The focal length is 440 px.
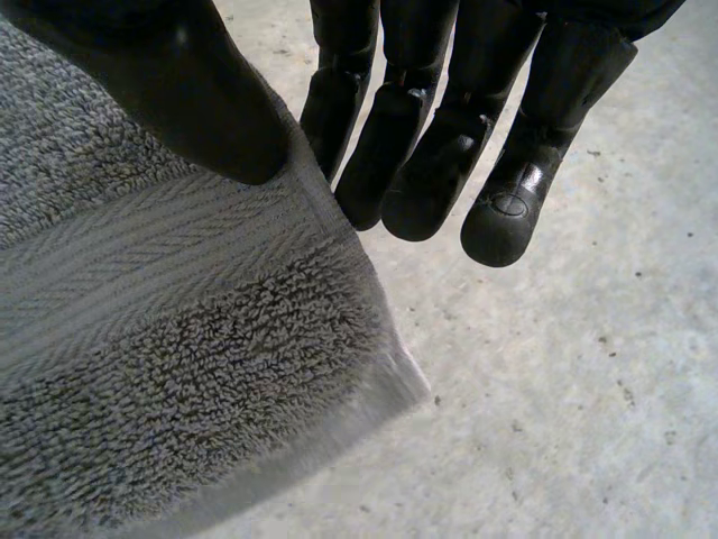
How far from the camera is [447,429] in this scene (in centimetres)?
51.8

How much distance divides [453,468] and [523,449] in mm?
86

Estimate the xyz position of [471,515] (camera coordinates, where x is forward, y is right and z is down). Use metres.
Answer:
(0.489, 0.130, 0.279)

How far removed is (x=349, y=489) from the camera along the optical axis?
505 millimetres

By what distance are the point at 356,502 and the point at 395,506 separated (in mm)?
45

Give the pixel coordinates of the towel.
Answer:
(169, 371)

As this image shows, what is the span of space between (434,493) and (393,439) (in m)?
0.073

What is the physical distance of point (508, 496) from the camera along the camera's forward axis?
49.5cm

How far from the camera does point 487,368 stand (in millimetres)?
544

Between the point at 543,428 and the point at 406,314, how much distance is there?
20.9 cm

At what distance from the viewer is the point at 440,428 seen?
0.518m

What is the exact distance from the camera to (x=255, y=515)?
0.483 meters

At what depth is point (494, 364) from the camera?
546mm

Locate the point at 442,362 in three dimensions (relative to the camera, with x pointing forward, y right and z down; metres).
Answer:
(0.542, 0.107, 0.118)

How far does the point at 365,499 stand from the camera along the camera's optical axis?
498 mm
